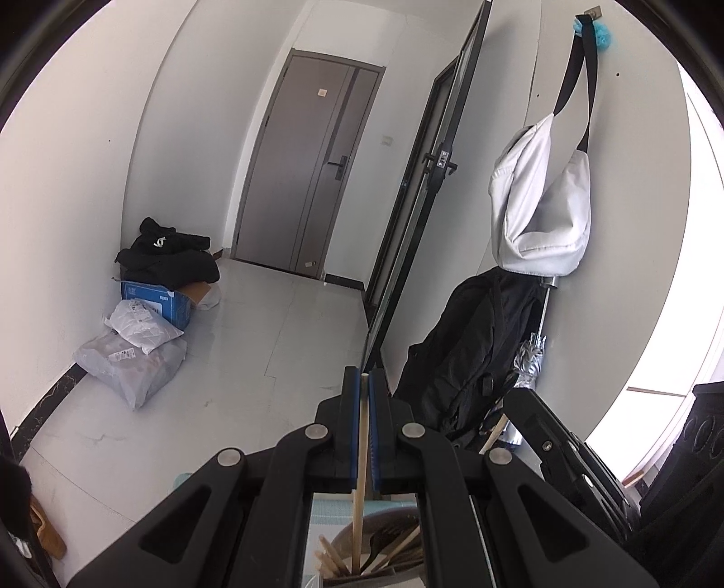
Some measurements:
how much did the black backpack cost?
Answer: Can't tell from the photo.
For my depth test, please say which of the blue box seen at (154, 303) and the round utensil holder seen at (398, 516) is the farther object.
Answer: the blue box
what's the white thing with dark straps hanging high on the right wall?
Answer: It's a white fabric bag.
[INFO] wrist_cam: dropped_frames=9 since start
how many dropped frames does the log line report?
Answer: The log reports 9 dropped frames.
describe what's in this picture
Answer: A black gripper holds a thin wooden stick over a container of utensils, with a white hallway behind it that has a closed door, bags hanging on the right and a pile of packages on the left.
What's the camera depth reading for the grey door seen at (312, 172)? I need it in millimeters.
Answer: ~2086 millimetres
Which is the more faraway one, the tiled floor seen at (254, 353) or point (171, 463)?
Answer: the tiled floor seen at (254, 353)
